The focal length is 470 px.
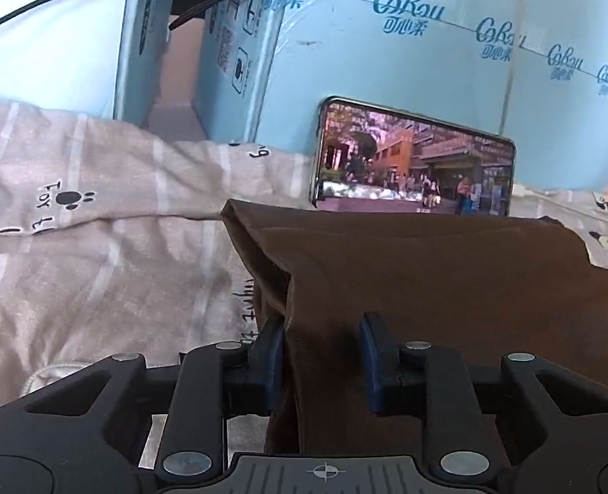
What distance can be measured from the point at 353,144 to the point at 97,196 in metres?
0.15

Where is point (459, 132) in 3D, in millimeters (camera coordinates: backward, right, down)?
(-315, 110, -81)

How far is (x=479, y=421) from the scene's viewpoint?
7.2 centimetres

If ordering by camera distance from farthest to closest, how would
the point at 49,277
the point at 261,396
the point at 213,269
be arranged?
the point at 213,269 > the point at 49,277 > the point at 261,396

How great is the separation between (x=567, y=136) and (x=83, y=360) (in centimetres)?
43.9

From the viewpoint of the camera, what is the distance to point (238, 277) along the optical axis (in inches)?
8.67

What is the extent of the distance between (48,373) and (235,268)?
10.3 cm

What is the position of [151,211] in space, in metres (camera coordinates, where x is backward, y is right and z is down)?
(-0.224, -0.075, -0.016)

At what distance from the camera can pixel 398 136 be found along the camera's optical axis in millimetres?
298

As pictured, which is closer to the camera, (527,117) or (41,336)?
(41,336)

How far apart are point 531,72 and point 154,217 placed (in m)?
0.31

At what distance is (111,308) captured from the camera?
0.17 metres

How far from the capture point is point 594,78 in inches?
14.50

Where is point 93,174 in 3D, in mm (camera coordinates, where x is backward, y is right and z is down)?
(-226, -109, -36)

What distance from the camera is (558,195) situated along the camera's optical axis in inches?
17.33

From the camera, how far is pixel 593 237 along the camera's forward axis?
33.4 centimetres

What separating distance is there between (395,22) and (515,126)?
0.515 ft

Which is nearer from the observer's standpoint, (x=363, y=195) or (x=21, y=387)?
(x=21, y=387)

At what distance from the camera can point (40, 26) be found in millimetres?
220

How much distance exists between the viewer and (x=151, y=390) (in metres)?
0.09

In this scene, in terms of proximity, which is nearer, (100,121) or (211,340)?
(211,340)

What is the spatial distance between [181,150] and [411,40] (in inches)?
6.34

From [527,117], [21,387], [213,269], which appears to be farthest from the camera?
[527,117]
